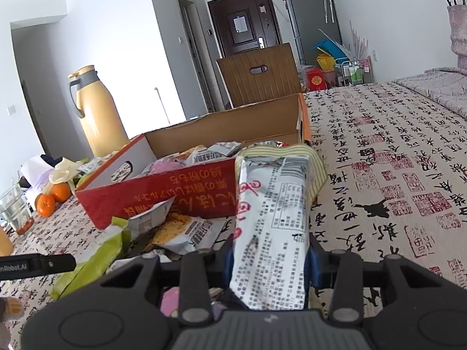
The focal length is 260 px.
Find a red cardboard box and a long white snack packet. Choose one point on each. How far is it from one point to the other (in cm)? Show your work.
Red cardboard box: pixel (160, 196), depth: about 26.8 cm
Long white snack packet: pixel (272, 224), depth: about 12.0 cm
Gap in the image plane: about 12.5 cm
Depth gap = 26.8 - 12.0 = 14.8 cm
Total distance = sqrt(gap in the image plane^2 + depth gap^2) = sqrt(12.5^2 + 14.8^2) = 19.4 cm
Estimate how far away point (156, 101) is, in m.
2.708
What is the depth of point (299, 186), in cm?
13.8
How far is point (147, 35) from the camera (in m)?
2.310
